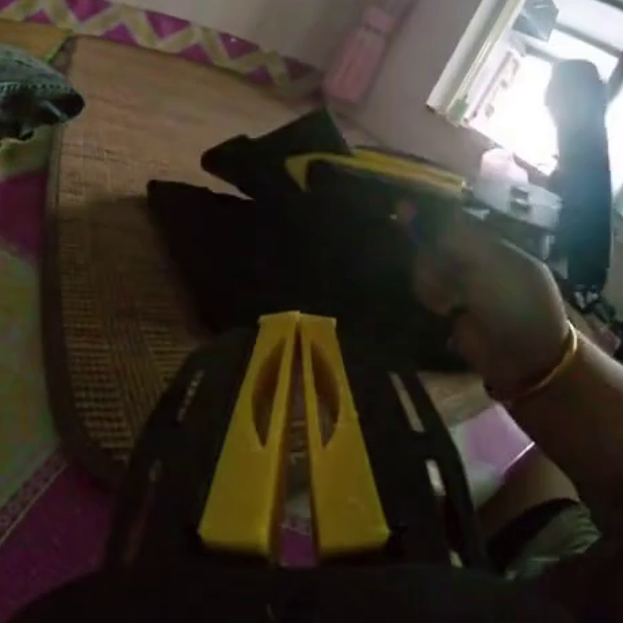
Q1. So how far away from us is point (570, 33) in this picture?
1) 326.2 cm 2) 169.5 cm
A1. 2) 169.5 cm

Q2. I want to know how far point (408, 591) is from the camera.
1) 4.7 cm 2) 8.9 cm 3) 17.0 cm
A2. 1) 4.7 cm

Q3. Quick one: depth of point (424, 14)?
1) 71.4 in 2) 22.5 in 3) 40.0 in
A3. 1) 71.4 in

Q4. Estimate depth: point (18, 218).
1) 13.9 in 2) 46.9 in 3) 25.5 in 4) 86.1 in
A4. 1) 13.9 in

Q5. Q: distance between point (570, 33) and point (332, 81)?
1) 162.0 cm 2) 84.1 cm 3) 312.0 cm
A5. 1) 162.0 cm

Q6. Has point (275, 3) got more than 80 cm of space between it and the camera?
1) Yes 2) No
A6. 1) Yes

